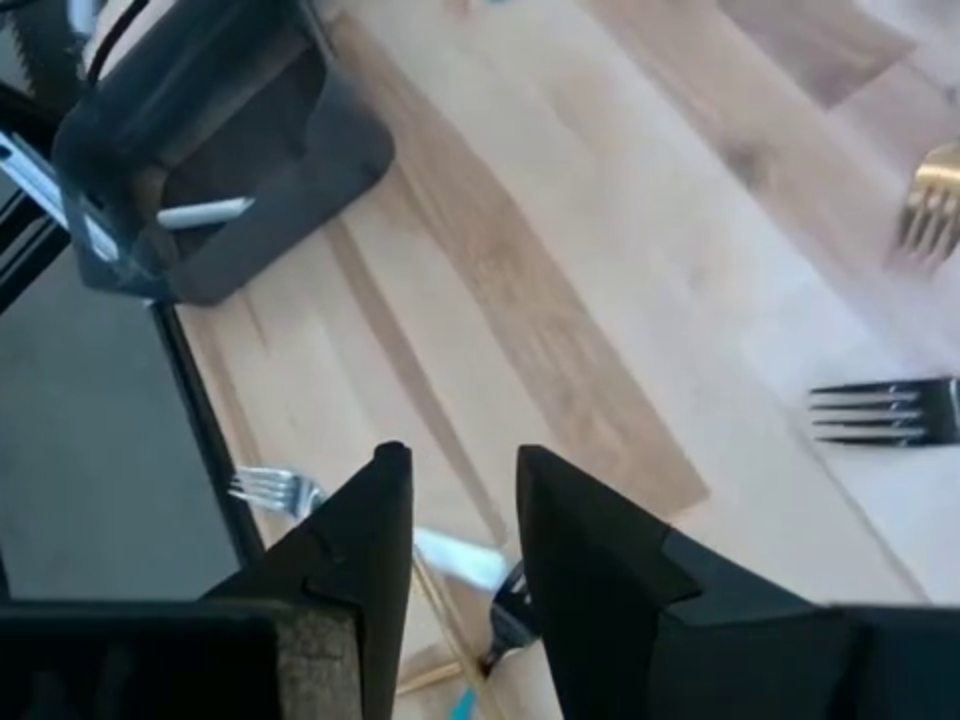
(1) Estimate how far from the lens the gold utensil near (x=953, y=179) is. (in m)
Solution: 0.256
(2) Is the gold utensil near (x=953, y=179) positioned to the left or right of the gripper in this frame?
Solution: right
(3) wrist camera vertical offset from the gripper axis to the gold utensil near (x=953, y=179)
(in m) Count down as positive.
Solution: -0.034
